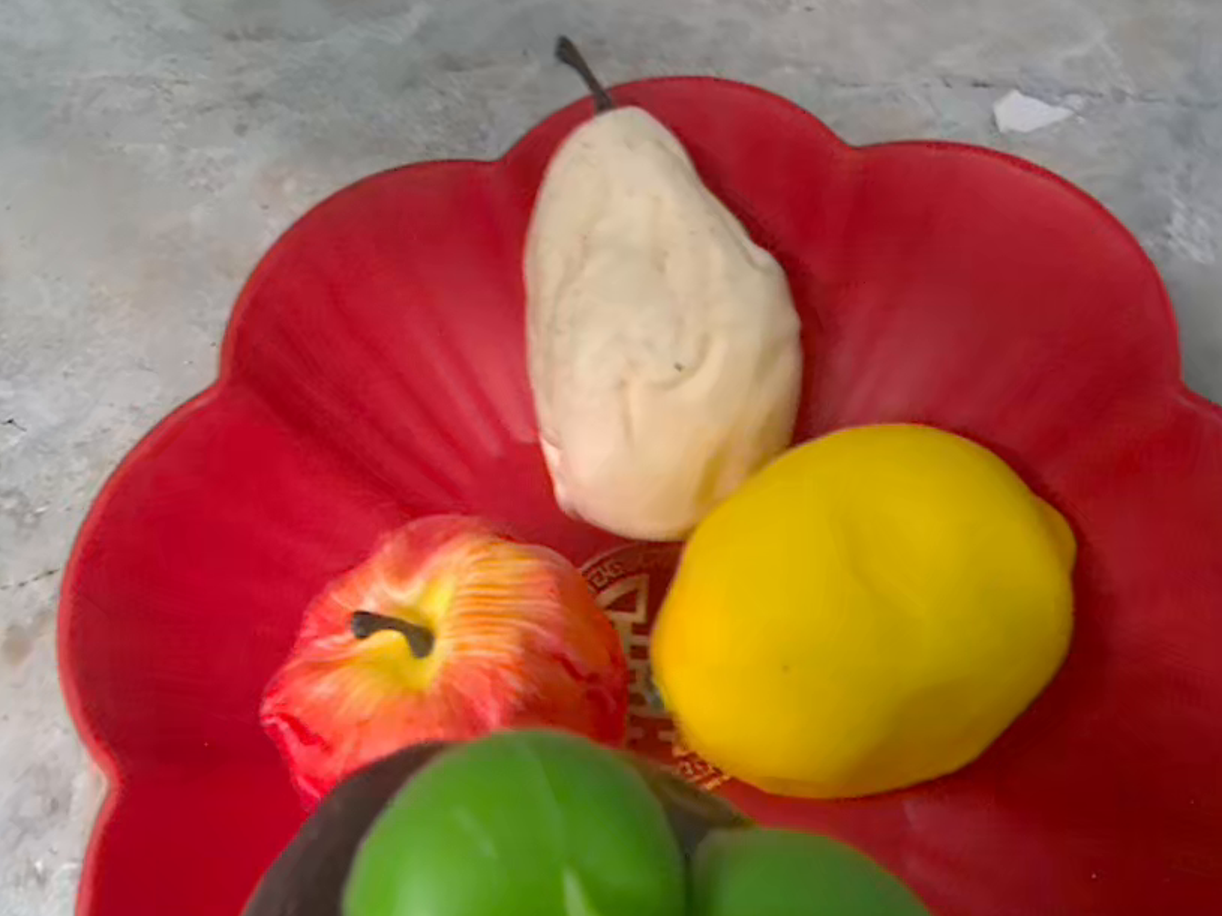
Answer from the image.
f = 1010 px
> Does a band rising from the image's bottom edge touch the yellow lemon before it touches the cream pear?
yes
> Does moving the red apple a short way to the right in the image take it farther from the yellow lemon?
no
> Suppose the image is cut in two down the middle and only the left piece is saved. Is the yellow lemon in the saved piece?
no
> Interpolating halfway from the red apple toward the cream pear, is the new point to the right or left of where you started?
right
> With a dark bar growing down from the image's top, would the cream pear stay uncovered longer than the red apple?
no
